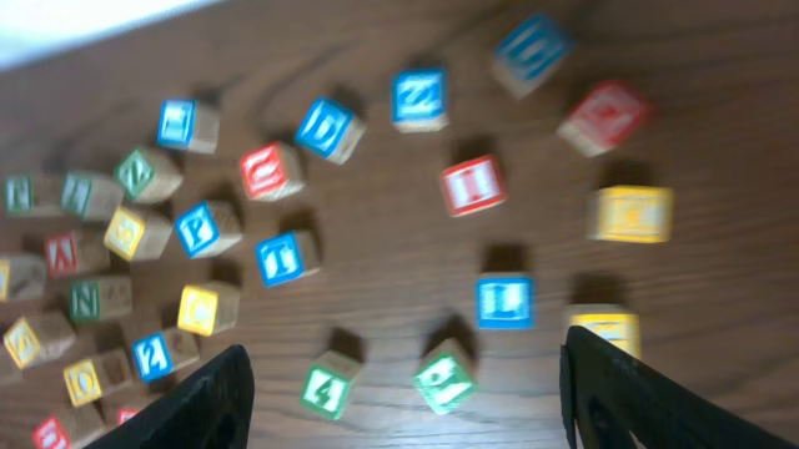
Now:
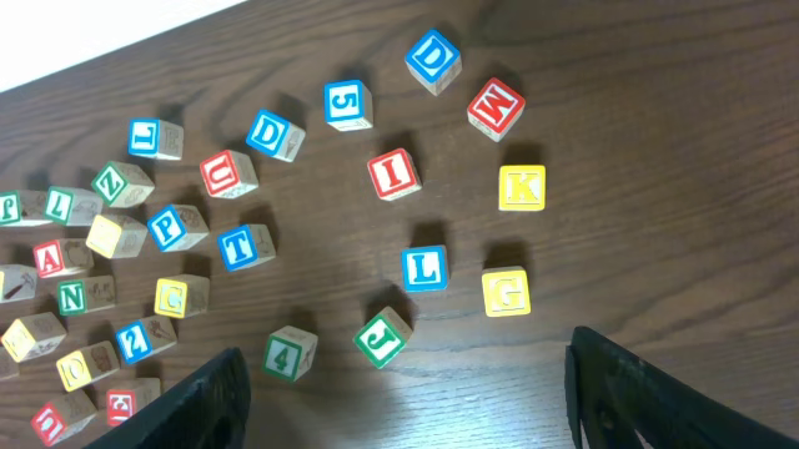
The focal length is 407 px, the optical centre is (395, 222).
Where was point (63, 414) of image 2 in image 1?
[67, 429]
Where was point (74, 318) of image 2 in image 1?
[85, 324]
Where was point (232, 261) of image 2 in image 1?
[272, 274]
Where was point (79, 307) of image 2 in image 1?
[92, 312]
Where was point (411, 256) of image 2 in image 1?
[490, 286]
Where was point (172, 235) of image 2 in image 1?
[203, 238]
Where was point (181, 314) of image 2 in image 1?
[208, 332]
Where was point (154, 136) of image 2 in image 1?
[187, 124]
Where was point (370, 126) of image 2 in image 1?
[443, 128]
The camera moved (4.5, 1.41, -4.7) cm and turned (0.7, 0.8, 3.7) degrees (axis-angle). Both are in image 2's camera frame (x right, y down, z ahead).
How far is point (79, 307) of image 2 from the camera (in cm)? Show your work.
Same point in image 1: (92, 312)
Lens distortion: small
Corrected for the turn = (92, 312) rotated by (-0.7, -0.8, -3.7) degrees = (89, 338)
Shift in y = 338 - 307 = 31 px
Pixels from centre = 338 - 222 = 116 px
Depth = (focal length · move down - pixels from centre · move ahead) / shift = (407 · 1.41 - 116 · (-4.7)) / 31 = (573.87 - (-545.2)) / 31 = 1119.07 / 31 = 36.1 cm
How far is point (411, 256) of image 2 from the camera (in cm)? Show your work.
Same point in image 1: (490, 286)
Lens distortion: small
Corrected for the turn = (490, 286) rotated by (-0.7, -0.8, -3.7) degrees = (488, 285)
Shift in x = 488 - 411 = 77 px
Pixels from centre = 488 - 395 = 93 px
Depth = (focal length · move right - pixels from centre · move ahead) / shift = (407 · 4.5 - 93 · (-4.7)) / 77 = (1831.5 - (-437.1)) / 77 = 2268.6 / 77 = 29.5 cm
